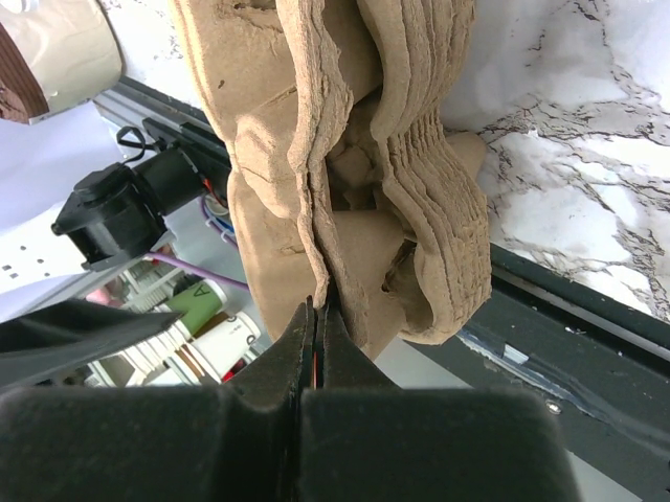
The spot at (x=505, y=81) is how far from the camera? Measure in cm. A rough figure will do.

About 17 centimeters

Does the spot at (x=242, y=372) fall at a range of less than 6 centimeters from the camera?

No

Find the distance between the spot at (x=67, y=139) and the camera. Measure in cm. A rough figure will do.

About 63 centimeters

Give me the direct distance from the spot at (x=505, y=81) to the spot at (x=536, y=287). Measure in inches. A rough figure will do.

About 5 inches

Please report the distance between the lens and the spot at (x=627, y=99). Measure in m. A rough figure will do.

About 0.14 meters

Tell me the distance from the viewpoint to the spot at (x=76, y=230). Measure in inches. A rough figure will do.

About 15 inches

